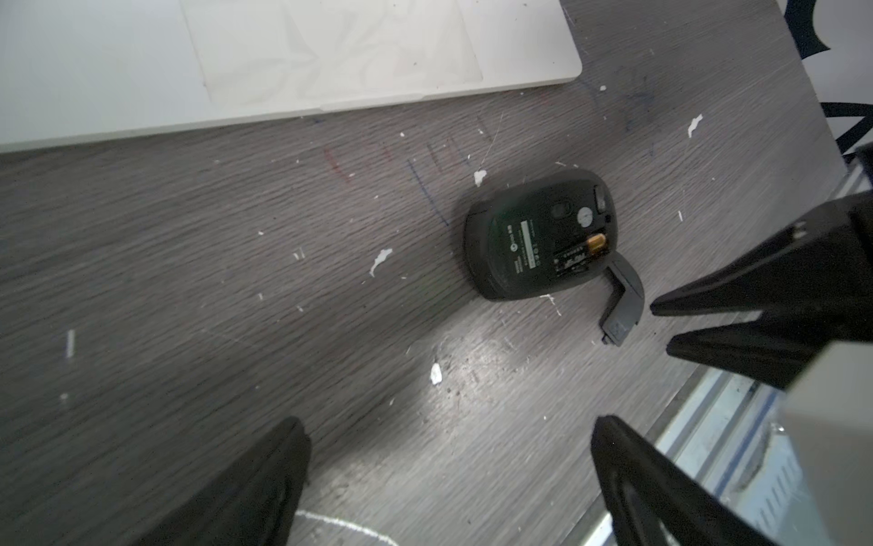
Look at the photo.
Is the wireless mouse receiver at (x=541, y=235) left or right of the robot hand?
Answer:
right
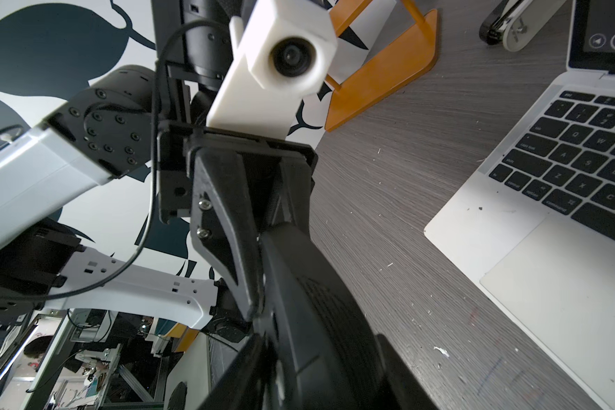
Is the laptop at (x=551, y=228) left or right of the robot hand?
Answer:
right
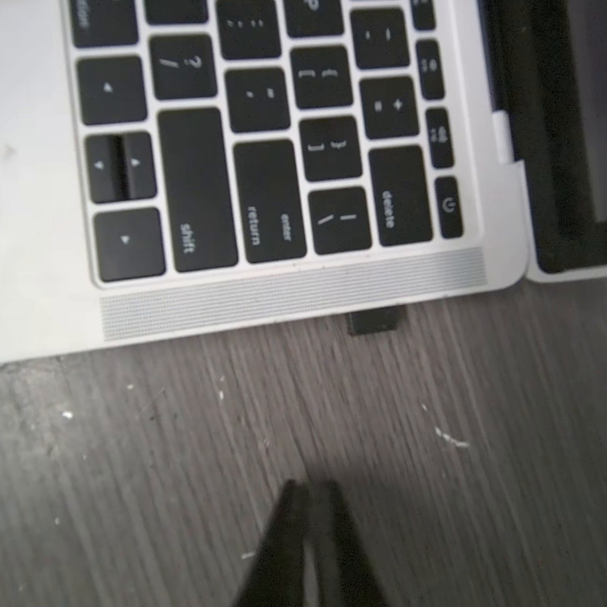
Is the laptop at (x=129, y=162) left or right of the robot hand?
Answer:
left
